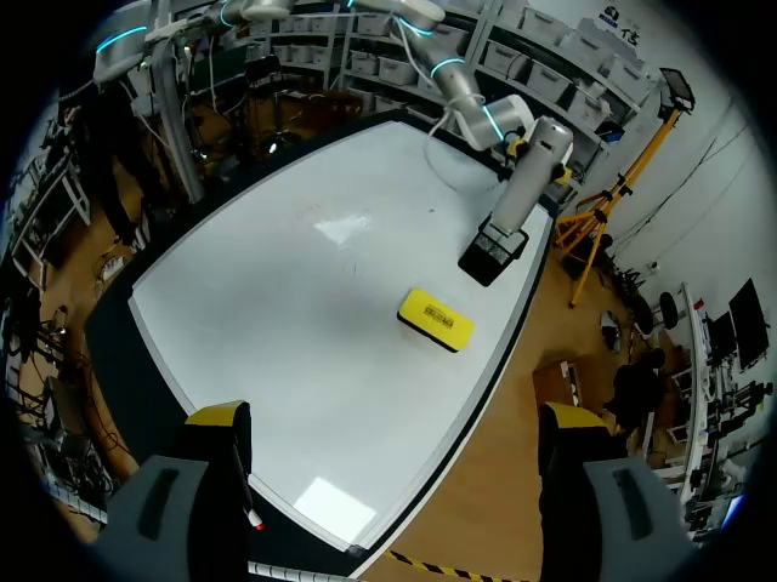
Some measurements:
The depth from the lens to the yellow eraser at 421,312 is 36 centimeters.
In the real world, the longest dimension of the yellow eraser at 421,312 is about 11 centimeters.
